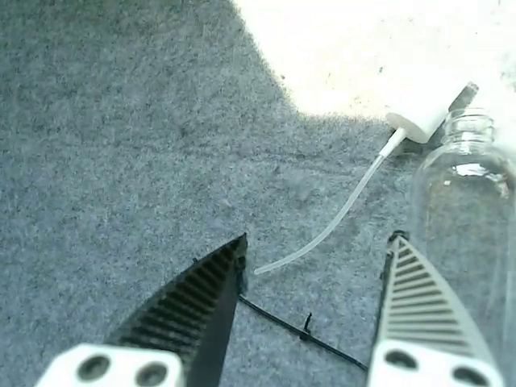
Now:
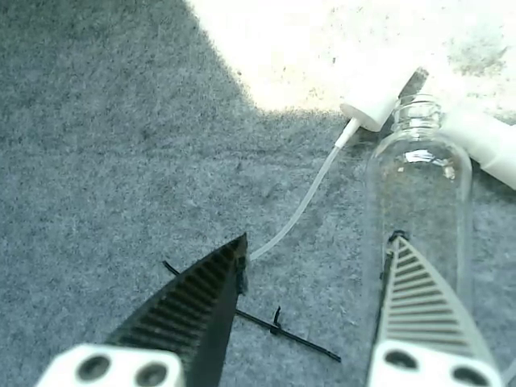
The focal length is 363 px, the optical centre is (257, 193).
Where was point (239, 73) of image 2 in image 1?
[283, 77]
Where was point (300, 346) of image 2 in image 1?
[329, 354]
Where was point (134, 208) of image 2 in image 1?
[167, 204]
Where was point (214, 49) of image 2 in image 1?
[259, 52]
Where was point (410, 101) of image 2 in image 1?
[461, 114]
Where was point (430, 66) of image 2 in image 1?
[479, 81]
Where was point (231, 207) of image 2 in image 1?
[266, 209]
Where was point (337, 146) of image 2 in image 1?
[382, 155]
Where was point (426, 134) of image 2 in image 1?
[478, 148]
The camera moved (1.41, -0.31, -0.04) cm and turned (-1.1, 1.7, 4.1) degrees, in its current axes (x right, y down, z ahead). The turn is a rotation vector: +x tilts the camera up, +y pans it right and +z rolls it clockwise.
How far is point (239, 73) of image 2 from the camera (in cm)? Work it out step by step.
In image 1: (283, 77)
Lens distortion: small
Without the rotation = (283, 77) rotated by (1.1, -1.7, -4.1) degrees = (264, 68)
Disparity in x = 264 - 239 = 25 px
Pixels from centre = 264 - 257 = 7 px
Depth = (focal length * move right - pixels from centre * move ahead) / disparity = (363 * 1.41 - 7 * (-0.04)) / 25 = (511.83 - (-0.28)) / 25 = 512.11 / 25 = 20.5 cm
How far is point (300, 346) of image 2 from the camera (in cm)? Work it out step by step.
In image 1: (329, 354)
Lens distortion: small
Without the rotation = (329, 354) rotated by (1.1, -1.7, -4.1) degrees = (328, 340)
Disparity in x = 328 - 300 = 28 px
Pixels from centre = 328 - 257 = 71 px
Depth = (focal length * move right - pixels from centre * move ahead) / disparity = (363 * 1.41 - 71 * (-0.04)) / 28 = (511.83 - (-2.84)) / 28 = 514.67 / 28 = 18.4 cm
